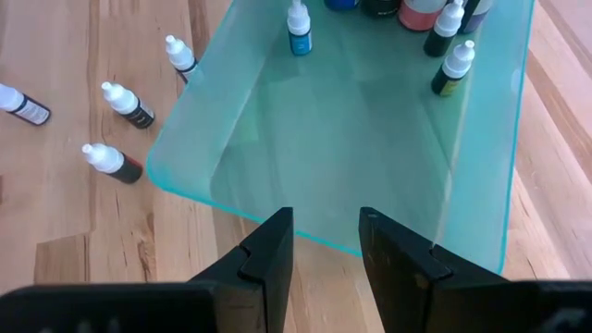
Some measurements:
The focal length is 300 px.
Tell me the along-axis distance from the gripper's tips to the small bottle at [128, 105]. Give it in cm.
12.7 cm.
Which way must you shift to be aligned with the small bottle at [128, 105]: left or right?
Left.
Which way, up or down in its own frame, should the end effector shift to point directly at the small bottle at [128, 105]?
Up.
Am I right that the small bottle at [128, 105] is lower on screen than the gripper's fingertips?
No.
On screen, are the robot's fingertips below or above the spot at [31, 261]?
Above.
